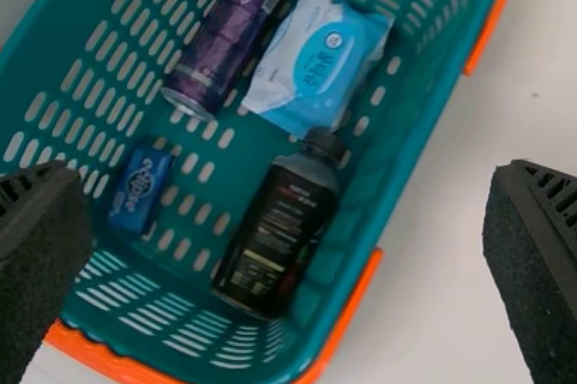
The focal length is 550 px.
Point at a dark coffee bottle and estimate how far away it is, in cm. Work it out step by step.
Pixel: (280, 240)
Opposite edges: (242, 308), (329, 133)
Span in the image = sqrt((329 - 242)^2 + (308 - 133)^2) = 195 px
True span: about 16.1 cm
Distance = focal length * true span / span in the image = 550 * 16.1 / 195 = 45.4 cm
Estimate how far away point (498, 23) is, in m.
0.421
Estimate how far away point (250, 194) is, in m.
0.519
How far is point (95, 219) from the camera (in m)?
0.489
